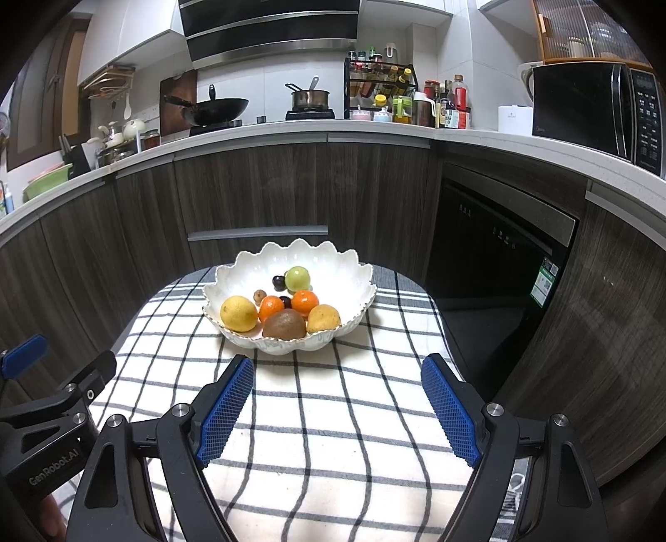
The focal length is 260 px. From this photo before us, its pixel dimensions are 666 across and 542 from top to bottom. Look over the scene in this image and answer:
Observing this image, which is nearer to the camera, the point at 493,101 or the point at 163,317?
the point at 163,317

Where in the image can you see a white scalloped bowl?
(333, 267)

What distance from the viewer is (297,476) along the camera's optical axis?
0.212 metres

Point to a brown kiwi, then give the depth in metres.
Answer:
[284, 324], 0.340 metres

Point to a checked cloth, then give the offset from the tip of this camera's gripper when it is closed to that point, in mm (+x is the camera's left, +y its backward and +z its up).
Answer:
[333,400], offset (5, -169, -104)

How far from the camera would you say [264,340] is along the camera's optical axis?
0.293 metres

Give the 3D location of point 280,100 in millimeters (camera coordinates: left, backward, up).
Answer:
(300, -1095, 1003)

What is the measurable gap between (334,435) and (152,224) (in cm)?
109.6

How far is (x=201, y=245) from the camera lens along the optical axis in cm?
95.1

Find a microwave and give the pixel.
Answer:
(595, 113)

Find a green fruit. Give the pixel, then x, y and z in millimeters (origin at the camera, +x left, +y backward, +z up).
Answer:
(298, 278), at (68, -457, 15)

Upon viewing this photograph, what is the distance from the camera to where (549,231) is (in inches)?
12.99

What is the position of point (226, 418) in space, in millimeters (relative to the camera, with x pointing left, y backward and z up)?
(41, -79, -48)

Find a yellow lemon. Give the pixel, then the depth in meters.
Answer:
(238, 313), 0.352 meters

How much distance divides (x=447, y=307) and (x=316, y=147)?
70.2cm

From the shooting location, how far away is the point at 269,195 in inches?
33.86

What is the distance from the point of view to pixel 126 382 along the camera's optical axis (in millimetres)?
281

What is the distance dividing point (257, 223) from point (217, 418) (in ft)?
3.043

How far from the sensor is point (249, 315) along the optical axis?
1.190 feet

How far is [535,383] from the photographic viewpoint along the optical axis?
0.362m

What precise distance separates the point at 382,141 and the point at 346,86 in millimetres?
497

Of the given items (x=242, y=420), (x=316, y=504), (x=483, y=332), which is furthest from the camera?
(x=483, y=332)
